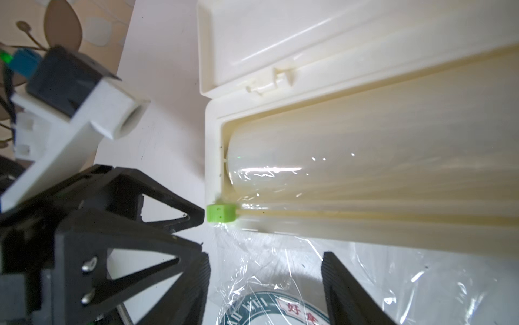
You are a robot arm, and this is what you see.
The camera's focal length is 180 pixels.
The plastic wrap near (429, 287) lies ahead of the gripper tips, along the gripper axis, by 1.4cm.
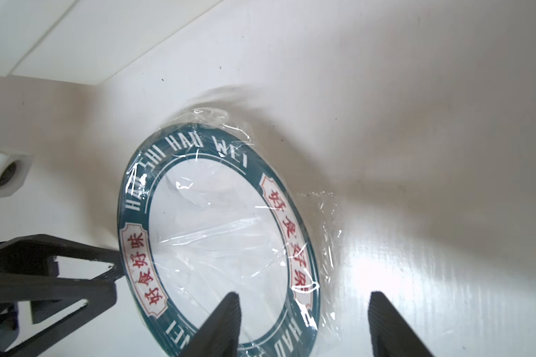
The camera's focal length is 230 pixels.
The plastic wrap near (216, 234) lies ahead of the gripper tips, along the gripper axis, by 6.9cm.
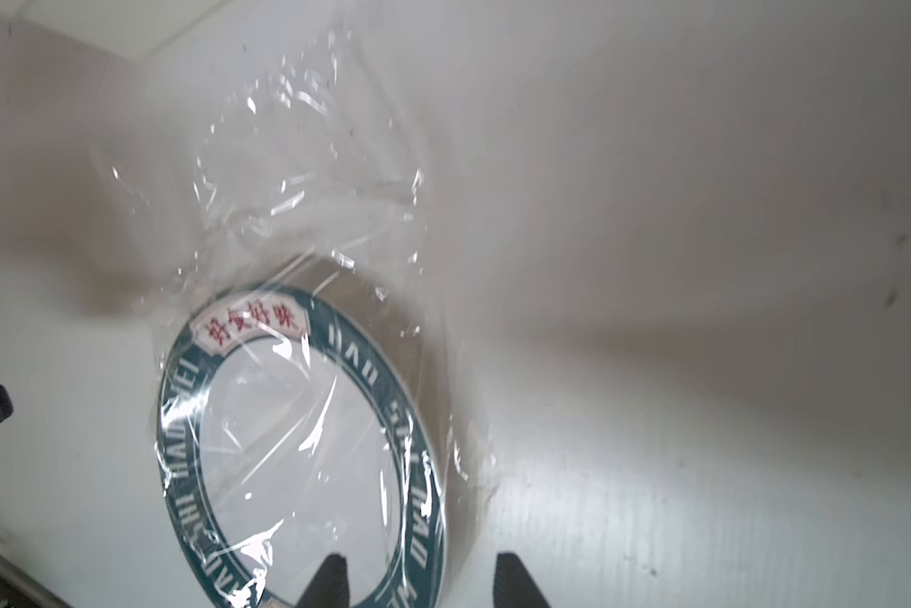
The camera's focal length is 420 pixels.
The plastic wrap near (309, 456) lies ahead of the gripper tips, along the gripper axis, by 9.5cm.
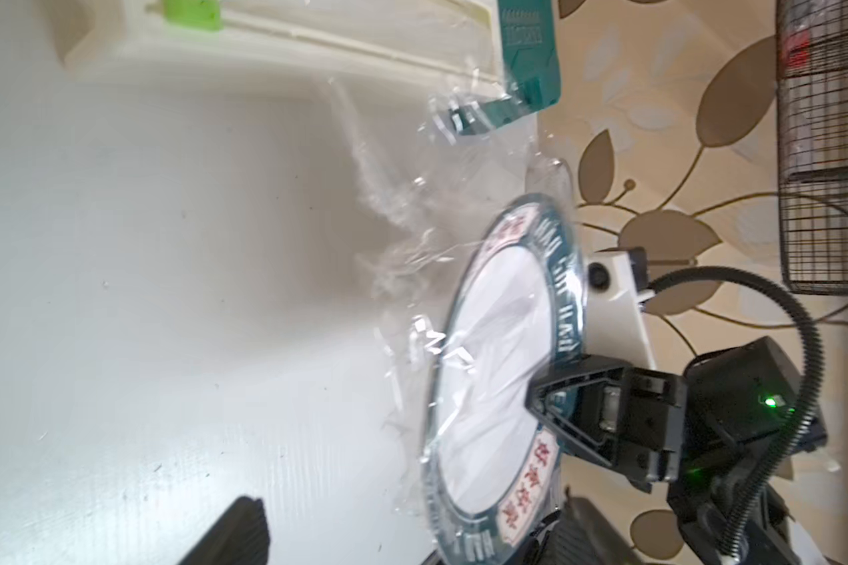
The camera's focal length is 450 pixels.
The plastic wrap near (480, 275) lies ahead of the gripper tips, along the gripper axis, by 12.0cm.
